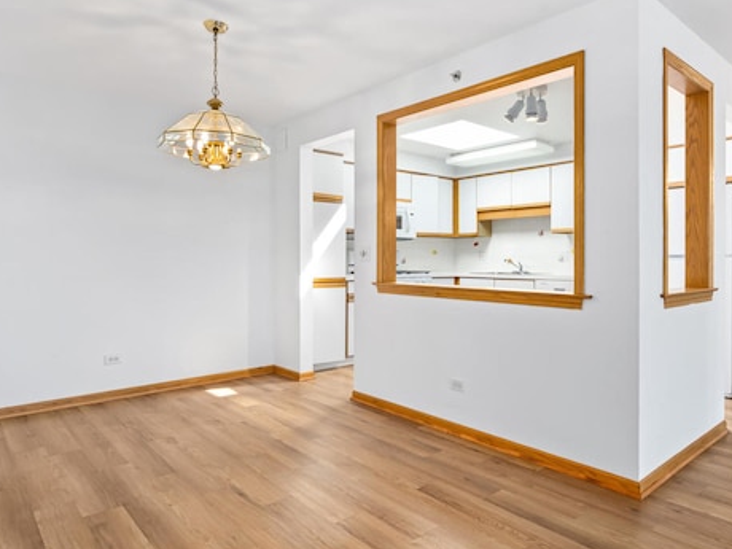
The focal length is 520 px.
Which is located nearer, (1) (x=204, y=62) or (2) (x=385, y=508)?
(2) (x=385, y=508)

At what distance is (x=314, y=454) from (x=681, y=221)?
3.49m

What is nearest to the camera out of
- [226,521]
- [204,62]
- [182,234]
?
[226,521]

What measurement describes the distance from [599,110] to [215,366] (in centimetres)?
421

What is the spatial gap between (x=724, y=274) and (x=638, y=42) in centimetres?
188

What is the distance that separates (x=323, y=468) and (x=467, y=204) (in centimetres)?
512

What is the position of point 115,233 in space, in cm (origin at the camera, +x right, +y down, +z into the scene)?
(-215, -36, 480)

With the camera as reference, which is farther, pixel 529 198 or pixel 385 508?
pixel 529 198

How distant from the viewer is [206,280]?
5.29 meters

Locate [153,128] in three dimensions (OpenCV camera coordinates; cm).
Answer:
(-190, -133, 496)

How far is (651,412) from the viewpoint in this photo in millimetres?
2604

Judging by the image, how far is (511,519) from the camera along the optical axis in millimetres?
2362

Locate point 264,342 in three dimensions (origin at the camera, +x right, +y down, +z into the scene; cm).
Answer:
(-104, 72, 569)

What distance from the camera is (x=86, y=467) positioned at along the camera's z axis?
328cm

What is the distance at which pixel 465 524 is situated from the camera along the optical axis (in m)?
2.35

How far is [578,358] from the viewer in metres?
2.77

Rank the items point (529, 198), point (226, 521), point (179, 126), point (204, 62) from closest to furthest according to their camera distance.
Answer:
point (226, 521), point (179, 126), point (204, 62), point (529, 198)

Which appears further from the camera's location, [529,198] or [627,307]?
[529,198]

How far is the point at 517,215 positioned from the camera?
666 cm

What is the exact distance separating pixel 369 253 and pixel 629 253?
7.35 feet

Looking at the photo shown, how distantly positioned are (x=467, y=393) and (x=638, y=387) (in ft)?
3.94

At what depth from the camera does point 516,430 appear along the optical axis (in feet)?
10.2

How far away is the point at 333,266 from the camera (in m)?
5.64
